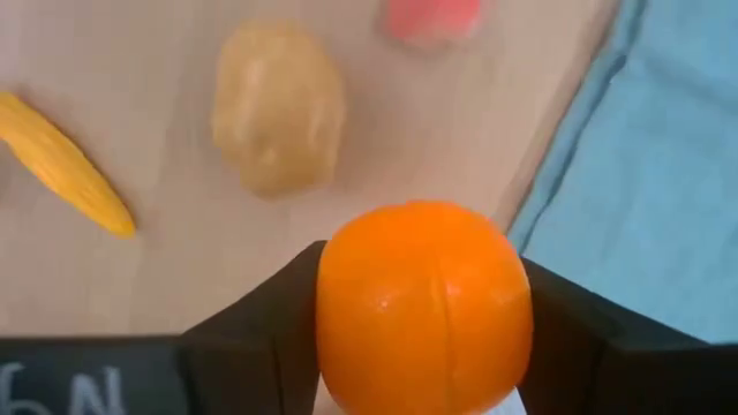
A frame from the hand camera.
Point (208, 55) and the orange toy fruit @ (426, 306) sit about 11.8 cm from each other.
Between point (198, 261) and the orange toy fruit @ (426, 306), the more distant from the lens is point (198, 261).
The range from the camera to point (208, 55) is 13.5 cm.
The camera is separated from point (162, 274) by 16.3 cm.
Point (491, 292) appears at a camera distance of 7.5 cm.
